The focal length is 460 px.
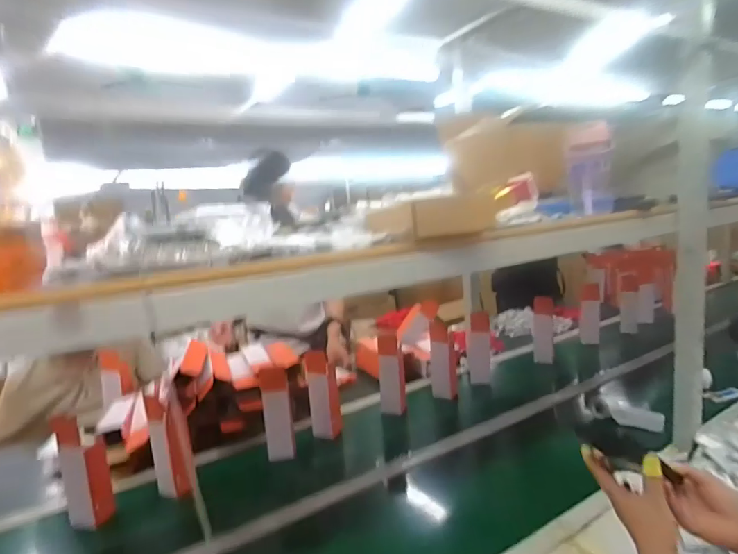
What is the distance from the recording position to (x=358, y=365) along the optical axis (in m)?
1.642

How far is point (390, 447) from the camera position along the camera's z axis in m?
1.286

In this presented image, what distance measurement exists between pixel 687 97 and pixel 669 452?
74.1cm

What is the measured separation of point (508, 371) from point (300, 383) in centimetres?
80.0

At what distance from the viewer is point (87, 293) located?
1.420 ft

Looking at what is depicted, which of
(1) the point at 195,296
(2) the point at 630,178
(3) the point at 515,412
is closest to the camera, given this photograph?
(2) the point at 630,178

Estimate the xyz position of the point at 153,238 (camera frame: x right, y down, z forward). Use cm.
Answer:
(-22.8, -4.1, 48.7)

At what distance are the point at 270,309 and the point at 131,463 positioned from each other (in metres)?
0.744

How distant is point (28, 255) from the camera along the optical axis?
422 millimetres

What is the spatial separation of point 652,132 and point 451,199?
0.734 metres

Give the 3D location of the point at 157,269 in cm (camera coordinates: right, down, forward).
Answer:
(-21.9, -0.8, 47.3)

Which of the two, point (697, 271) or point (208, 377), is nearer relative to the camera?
point (697, 271)

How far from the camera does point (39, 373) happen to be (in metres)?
1.532

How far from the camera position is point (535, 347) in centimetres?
161.7

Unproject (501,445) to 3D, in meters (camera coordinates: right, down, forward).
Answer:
(0.478, 0.608, 1.660)

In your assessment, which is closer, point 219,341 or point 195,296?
point 219,341

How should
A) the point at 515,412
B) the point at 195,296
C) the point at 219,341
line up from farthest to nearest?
the point at 195,296 → the point at 219,341 → the point at 515,412

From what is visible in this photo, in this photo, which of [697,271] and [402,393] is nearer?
[697,271]

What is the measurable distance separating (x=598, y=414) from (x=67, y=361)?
1.662 m

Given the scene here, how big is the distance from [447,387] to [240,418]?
0.605m

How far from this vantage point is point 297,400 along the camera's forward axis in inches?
50.73

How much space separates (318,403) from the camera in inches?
46.54

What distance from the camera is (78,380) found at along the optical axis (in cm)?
151.8
